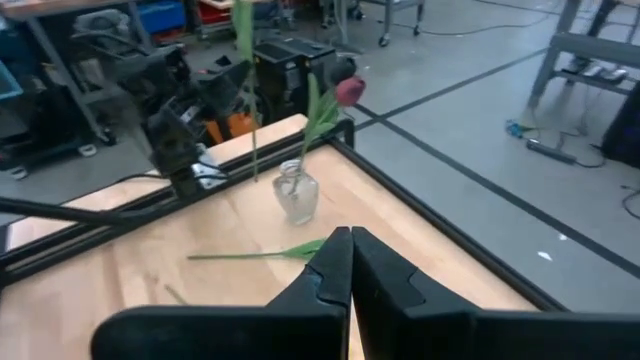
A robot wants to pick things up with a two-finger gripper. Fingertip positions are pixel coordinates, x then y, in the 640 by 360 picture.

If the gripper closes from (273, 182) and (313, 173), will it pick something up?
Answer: Yes

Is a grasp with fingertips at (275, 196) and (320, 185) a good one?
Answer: No

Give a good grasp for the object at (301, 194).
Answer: [[271, 178], [314, 168]]

